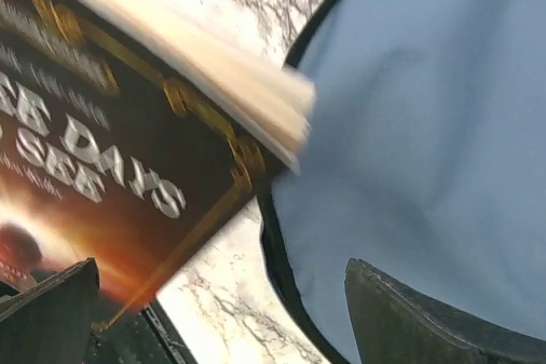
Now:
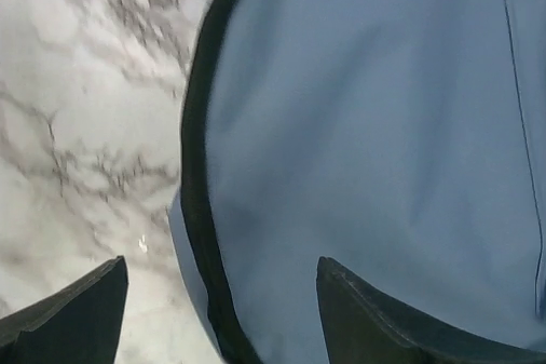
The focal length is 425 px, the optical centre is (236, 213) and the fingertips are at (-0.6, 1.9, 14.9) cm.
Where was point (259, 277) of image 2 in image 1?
[300, 223]
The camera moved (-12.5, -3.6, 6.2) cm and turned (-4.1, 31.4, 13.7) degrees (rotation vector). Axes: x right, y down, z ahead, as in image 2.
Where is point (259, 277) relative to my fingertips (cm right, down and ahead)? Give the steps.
Same point in image 1: (300, 223)
Lens distortion: small
Without the rotation = (300, 223) rotated by (4.1, -31.4, -13.7) degrees = (56, 205)
Shift in x = 56 - 259 = -203 px
Pixels from centre = 56 - 236 = -180 px
Depth = (focal length × move right - pixels from centre × move ahead) / shift = (425 × (-12.5) - (-180) × 6.2) / (-203) = (-5312.5 - (-1116)) / (-203) = -4196.5 / (-203) = 20.7 cm
Right of the camera = (x - centre x) × depth / focal length = (259 - 236) × 20.7 / 425 = 1.1 cm
Down from the camera = (y - centre y) × depth / focal length = (277 - 213) × 20.7 / 425 = 3.1 cm
Offset = (right, down, depth) - fingertips = (1.1, 3.1, 20.7) - (-0.6, 1.9, 14.9) = (1.7, 1.2, 5.8) cm
Between the fingers? no
